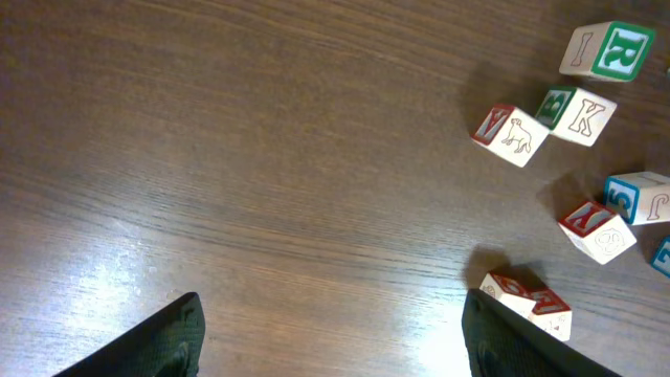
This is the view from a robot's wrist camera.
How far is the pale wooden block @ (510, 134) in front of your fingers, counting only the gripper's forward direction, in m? 0.14 meters
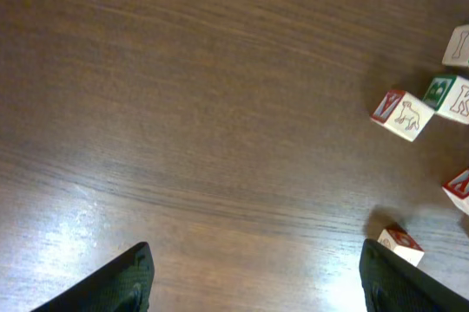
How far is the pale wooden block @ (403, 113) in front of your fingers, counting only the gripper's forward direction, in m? 0.14 meters
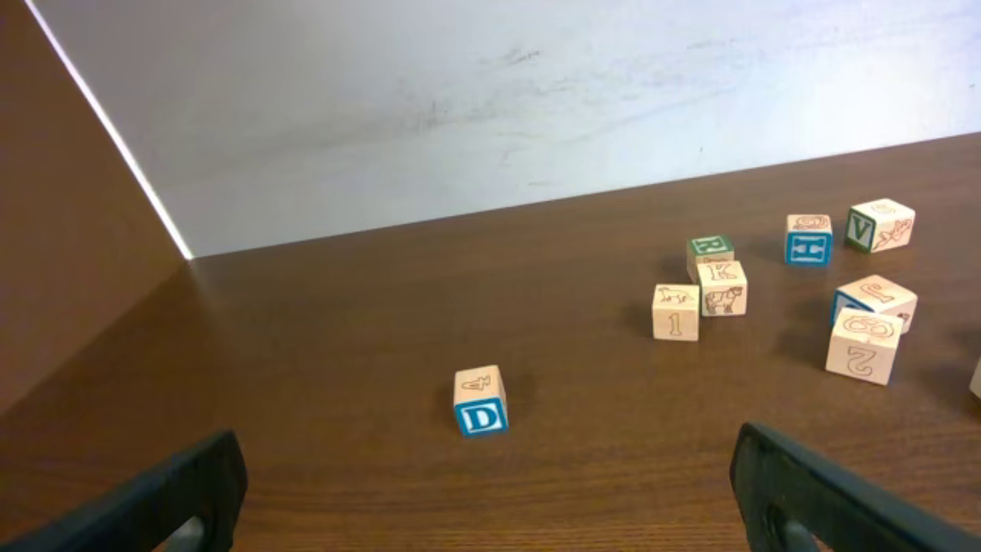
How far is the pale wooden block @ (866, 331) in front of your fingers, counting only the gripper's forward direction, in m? 0.17 meters
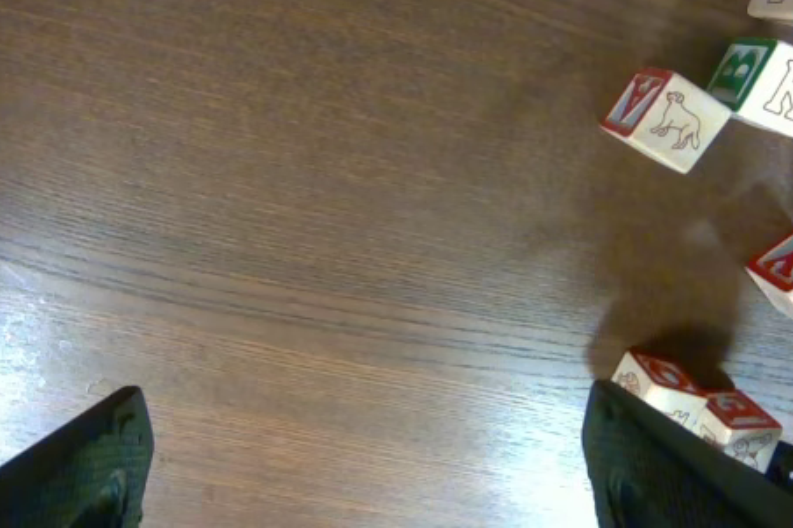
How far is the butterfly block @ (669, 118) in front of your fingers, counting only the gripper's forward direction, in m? 0.14 meters
